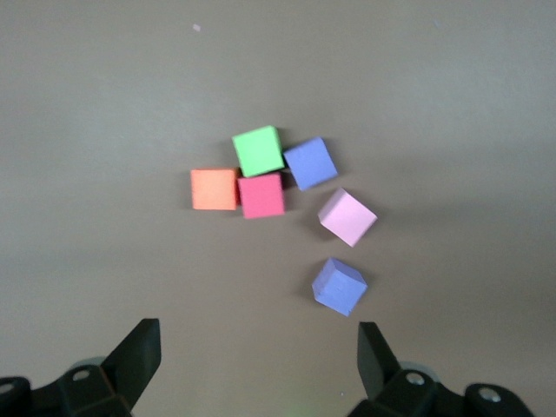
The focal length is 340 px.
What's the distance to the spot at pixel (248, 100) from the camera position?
I'd estimate 20.9 inches.
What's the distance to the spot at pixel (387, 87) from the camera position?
I'd estimate 20.7 inches.
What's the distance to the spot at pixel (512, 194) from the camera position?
I'd estimate 21.9 inches.
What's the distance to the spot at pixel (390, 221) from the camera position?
I'd estimate 22.4 inches.
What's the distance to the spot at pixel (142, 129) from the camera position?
I'd estimate 21.3 inches.
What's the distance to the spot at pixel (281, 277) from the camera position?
I'd estimate 23.3 inches.
